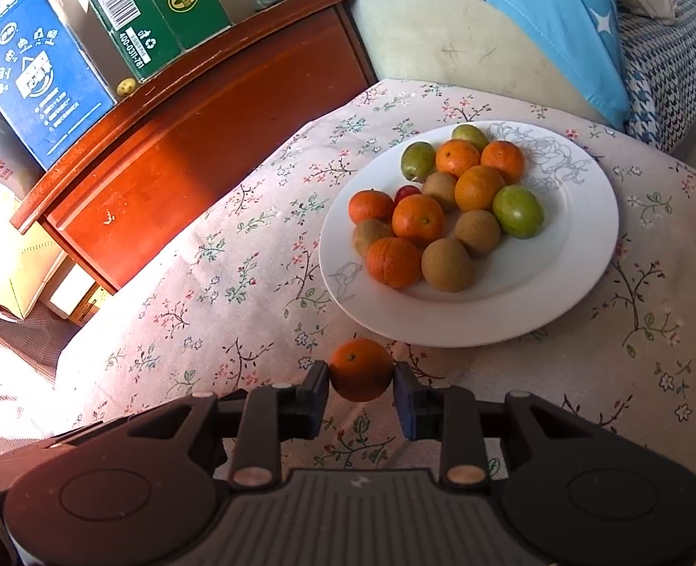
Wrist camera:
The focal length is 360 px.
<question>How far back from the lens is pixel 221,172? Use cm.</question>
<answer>Its depth is about 40.5 centimeters.</answer>
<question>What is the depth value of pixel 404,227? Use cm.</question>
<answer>Looks like 21.5 centimeters.</answer>
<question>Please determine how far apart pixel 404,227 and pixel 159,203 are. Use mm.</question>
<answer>Close to 311 millimeters.</answer>
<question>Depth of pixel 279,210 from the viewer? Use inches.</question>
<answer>Somewhere near 13.4 inches.</answer>
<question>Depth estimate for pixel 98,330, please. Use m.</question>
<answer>It's roughly 0.352 meters from the lens.</answer>
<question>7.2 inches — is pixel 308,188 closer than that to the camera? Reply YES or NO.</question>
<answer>NO</answer>
